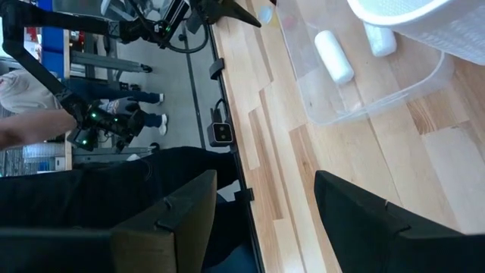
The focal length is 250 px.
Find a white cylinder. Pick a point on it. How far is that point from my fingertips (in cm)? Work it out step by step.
Where the fingertips would meet: at (266, 180), depth: about 10.9 cm
White cylinder: at (332, 55), depth: about 32.9 cm
Forward = object depth - fingertip depth = 32.9 - 10.9 = 22.0 cm
Right of the fingertips: about 10.9 cm
Down from the fingertips: about -12.8 cm
Distance = sqrt(forward^2 + right^2 + down^2) = sqrt(22.0^2 + 10.9^2 + (-12.8)^2) = 27.7 cm
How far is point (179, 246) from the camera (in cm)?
6.3
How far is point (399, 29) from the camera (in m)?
0.10
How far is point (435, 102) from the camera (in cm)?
26.1
